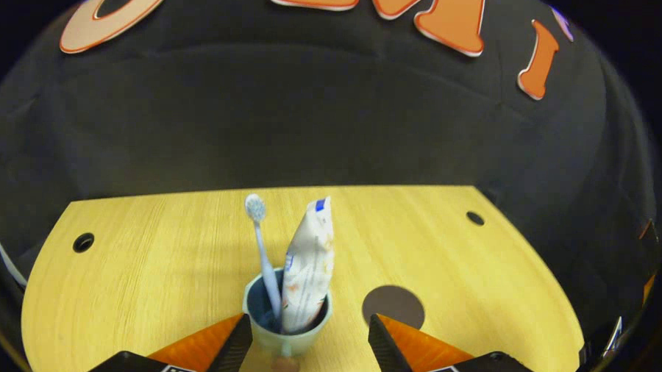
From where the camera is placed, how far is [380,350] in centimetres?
10.4

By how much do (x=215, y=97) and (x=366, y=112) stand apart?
27.3 cm

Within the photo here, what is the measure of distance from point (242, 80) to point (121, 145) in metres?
0.282

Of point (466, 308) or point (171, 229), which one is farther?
point (171, 229)

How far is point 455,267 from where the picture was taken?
367 millimetres

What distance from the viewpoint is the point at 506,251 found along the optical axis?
0.425m

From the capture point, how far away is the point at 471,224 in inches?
19.57

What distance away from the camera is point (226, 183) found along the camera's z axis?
18.39 inches

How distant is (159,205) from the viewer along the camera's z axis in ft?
1.347

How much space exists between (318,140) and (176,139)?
10.79 inches

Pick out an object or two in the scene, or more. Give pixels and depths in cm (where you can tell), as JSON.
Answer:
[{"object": "pale green cup", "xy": [285, 332]}, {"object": "dark round coaster", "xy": [393, 304], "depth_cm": 28.4}, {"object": "wooden desktop", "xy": [150, 268], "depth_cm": 27.3}, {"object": "white toothbrush", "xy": [262, 254]}, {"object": "white toothpaste tube", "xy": [308, 268]}, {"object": "round wooden handle knob", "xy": [285, 367]}]

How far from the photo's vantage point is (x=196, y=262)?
1.021ft

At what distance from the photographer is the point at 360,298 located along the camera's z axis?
0.953 ft

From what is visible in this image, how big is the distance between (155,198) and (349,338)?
50.3 cm

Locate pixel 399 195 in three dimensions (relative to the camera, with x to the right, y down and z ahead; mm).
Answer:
(164, 24, 549)

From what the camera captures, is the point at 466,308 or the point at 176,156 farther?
the point at 176,156

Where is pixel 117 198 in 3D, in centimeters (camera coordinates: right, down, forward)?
(-50.6, 1.3, 38.9)

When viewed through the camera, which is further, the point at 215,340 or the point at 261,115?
the point at 261,115
